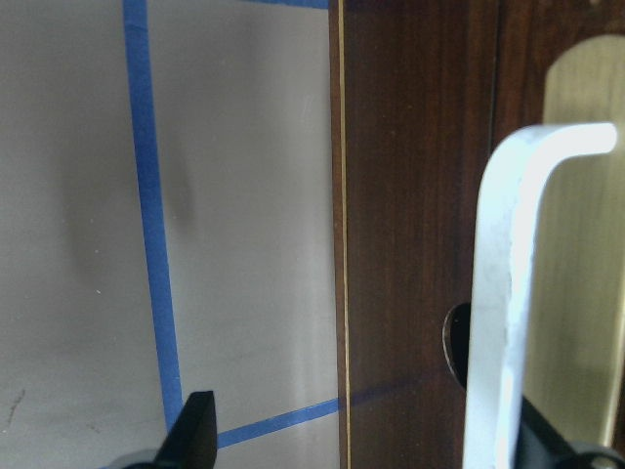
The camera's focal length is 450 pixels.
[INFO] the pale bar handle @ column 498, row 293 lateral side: right
